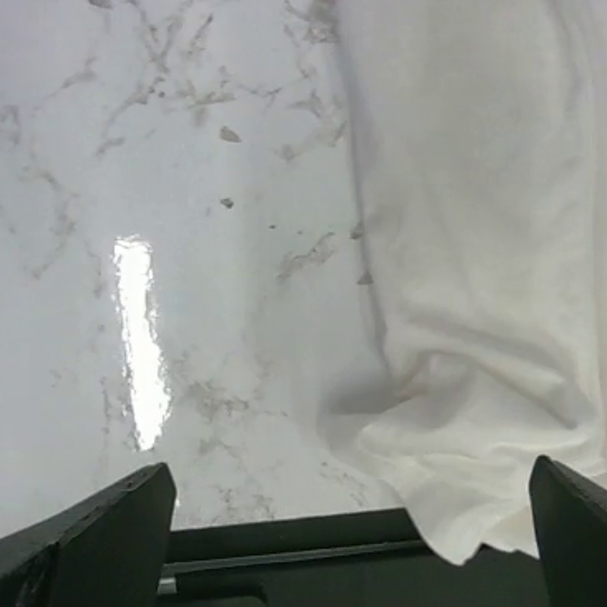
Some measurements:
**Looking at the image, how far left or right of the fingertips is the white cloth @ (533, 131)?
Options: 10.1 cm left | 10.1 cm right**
10.1 cm right

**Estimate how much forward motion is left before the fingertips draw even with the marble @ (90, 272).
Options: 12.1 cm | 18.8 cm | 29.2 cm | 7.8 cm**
18.8 cm

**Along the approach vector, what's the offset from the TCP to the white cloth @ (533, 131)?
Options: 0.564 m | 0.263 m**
0.263 m

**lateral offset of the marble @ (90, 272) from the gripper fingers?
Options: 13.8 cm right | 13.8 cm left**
13.8 cm left

